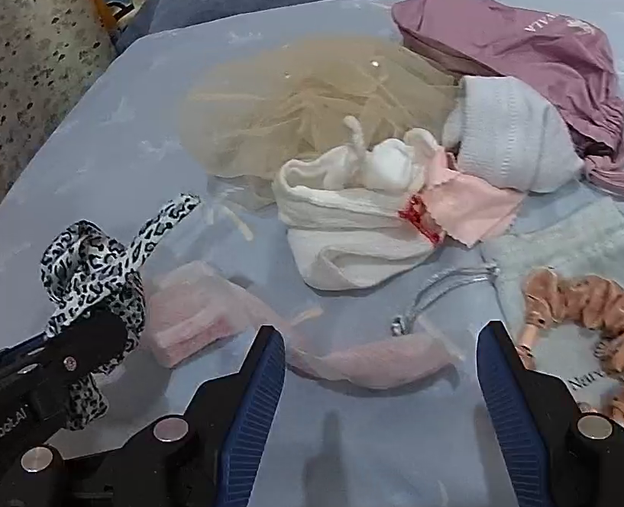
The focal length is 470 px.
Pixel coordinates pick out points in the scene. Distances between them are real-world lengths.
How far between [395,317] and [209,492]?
0.455 feet

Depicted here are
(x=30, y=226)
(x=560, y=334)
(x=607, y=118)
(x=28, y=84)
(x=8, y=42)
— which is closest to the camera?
(x=560, y=334)

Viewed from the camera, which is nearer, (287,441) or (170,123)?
(287,441)

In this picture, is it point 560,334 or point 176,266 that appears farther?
point 176,266

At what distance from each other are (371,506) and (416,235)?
118 mm

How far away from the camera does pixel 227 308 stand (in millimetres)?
224

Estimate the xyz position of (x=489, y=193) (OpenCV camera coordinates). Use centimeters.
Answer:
(7.9, -2.7, 20.1)

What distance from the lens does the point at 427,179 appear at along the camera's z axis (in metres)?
0.20

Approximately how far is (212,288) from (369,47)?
0.15 metres

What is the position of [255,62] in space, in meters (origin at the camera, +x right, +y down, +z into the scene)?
(-0.032, -0.101, 0.238)

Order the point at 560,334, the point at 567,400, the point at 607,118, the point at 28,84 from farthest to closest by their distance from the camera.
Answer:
1. the point at 28,84
2. the point at 607,118
3. the point at 560,334
4. the point at 567,400

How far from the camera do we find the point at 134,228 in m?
0.29

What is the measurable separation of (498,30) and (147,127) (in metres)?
0.28

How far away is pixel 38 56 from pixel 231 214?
676 millimetres

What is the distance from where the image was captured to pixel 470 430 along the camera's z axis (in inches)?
6.42

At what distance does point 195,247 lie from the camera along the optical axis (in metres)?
0.26

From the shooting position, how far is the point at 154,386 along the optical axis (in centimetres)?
21.7

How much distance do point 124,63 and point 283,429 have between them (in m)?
0.46

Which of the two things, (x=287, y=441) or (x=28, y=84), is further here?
(x=28, y=84)

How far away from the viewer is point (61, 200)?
343 millimetres

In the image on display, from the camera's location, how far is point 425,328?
0.20m

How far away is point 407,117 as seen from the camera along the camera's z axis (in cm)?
22.5

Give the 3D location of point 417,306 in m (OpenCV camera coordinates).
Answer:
(0.046, 0.023, 0.203)
